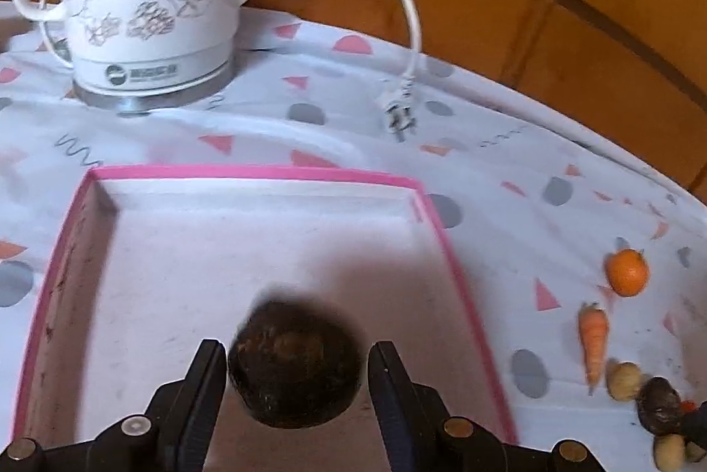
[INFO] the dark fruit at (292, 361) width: 4.0cm
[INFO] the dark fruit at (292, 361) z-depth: 10.9cm
